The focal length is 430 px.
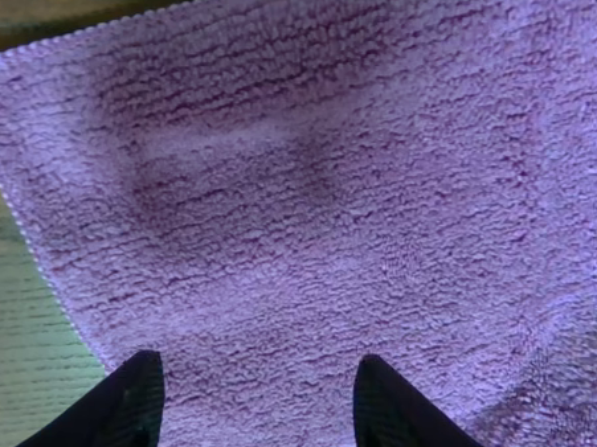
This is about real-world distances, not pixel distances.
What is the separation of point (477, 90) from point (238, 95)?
0.226 feet

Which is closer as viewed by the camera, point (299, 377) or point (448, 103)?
point (448, 103)

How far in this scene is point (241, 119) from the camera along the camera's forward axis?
0.12m

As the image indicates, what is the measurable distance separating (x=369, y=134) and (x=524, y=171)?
5.2cm

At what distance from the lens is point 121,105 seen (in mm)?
113

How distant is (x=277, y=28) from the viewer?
0.11 m

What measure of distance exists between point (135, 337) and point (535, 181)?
5.46 inches

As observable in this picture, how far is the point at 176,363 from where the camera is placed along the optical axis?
144 mm

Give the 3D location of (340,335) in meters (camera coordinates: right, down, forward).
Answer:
(0.014, 0.039, 0.151)

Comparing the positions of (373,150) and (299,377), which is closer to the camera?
(373,150)

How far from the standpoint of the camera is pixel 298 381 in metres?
0.15

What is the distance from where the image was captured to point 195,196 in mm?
127

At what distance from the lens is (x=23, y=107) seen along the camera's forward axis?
0.11m

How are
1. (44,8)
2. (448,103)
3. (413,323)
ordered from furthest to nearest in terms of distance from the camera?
(413,323) > (448,103) > (44,8)

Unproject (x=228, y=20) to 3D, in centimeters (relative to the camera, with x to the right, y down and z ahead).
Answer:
(-1.9, -5.3, 11.1)

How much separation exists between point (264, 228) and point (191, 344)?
0.159 feet

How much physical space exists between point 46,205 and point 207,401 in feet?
0.28

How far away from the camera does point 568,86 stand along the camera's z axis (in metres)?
0.13

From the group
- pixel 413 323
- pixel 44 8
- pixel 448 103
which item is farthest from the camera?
pixel 413 323

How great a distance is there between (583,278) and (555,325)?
2.0 centimetres

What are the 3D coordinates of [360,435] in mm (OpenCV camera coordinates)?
(13, 45, 92)

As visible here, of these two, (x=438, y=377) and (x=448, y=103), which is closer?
(x=448, y=103)

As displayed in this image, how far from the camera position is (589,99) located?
0.14 meters
